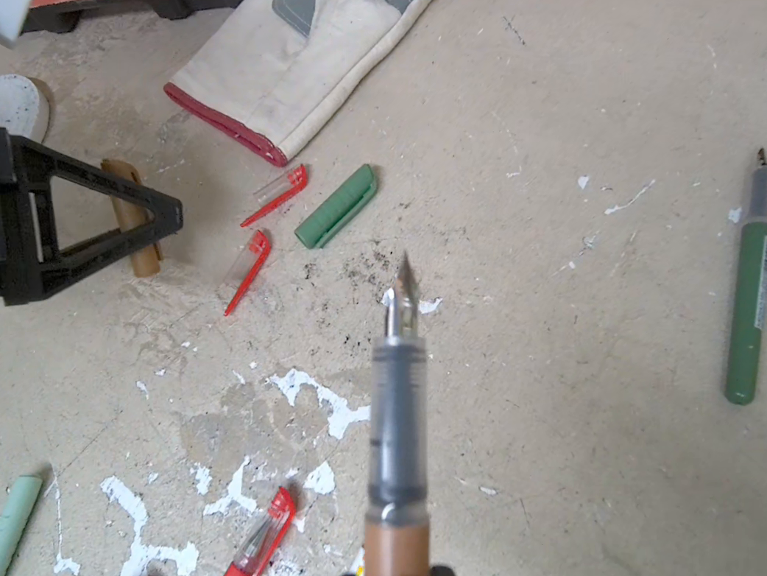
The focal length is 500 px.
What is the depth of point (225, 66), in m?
0.355
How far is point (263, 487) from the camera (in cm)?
24.2
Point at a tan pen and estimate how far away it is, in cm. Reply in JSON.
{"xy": [394, 525], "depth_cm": 8.4}
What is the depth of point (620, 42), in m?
0.296
